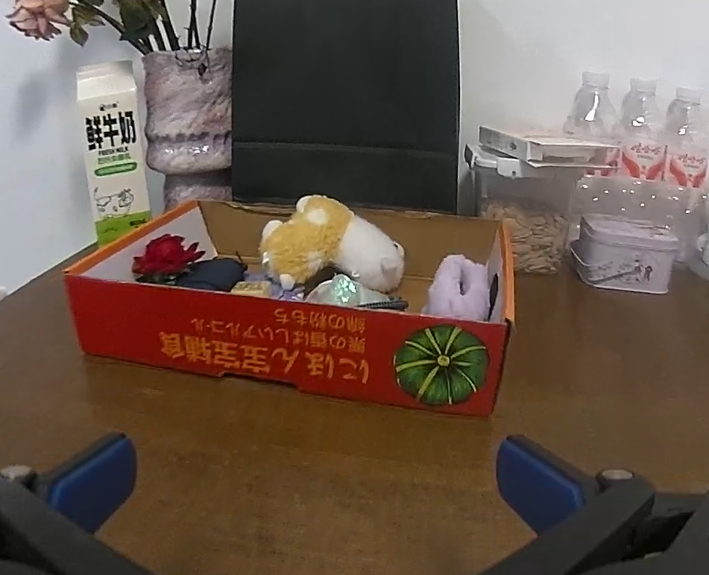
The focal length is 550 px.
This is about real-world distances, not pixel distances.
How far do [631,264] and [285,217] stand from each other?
0.371 m

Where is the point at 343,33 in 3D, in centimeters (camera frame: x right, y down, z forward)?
(-0.9, -26.8, 53.9)

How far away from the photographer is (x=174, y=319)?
372 mm

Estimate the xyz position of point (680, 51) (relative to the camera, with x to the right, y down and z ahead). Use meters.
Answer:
(0.407, -0.294, 0.554)

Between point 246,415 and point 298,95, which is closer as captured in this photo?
point 246,415

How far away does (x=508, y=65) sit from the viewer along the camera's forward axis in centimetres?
61.6

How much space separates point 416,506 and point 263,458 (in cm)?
9.5

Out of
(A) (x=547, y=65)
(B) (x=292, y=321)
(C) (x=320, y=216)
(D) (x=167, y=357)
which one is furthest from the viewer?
(A) (x=547, y=65)

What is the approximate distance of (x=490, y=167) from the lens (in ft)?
1.761

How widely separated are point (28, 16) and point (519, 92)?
56.9 cm

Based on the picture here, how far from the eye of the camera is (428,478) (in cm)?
29.7

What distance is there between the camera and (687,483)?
0.281m

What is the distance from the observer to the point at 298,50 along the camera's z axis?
557mm

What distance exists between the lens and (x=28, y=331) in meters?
0.448

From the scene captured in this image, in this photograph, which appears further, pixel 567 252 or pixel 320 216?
pixel 567 252

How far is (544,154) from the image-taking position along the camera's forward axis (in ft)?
1.658

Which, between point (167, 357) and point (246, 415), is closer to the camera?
point (246, 415)

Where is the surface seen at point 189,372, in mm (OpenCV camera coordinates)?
(-121, 62, 391)

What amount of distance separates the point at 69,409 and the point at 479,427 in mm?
279

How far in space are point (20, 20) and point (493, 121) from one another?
55.9cm

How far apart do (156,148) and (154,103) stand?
54mm

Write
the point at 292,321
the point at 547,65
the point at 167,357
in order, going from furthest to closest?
the point at 547,65 > the point at 167,357 > the point at 292,321

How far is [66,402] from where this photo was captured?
13.88 inches
